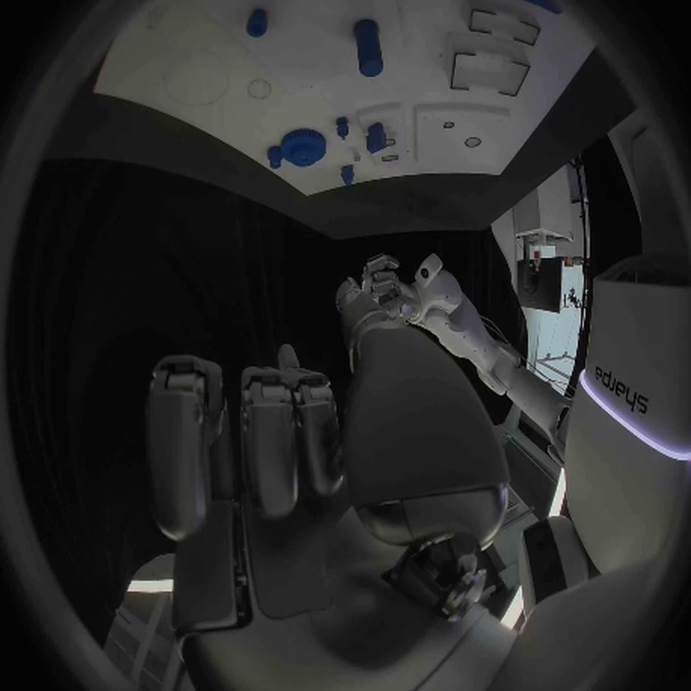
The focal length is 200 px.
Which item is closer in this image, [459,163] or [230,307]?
[459,163]

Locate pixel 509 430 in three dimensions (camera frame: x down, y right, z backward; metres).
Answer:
(0.982, 2.362, -2.257)

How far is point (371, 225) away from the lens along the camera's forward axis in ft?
2.152

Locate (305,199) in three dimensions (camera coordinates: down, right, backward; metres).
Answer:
(-0.270, -0.092, -0.417)

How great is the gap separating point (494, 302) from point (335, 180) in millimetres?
1397

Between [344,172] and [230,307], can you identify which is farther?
[230,307]

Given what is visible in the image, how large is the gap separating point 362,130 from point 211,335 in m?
0.702

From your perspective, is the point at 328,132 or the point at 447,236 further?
the point at 447,236

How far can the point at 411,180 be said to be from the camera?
1.117 feet

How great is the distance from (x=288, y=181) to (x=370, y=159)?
15.4 centimetres

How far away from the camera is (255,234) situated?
732mm

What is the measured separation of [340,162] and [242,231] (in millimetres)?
574

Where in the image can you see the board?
(199, 64)

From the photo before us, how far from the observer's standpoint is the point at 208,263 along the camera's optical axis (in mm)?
607

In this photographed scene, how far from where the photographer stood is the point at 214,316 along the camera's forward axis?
2.142ft

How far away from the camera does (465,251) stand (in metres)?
1.203

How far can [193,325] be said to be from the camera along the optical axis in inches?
23.60

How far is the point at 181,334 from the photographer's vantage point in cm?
56.4
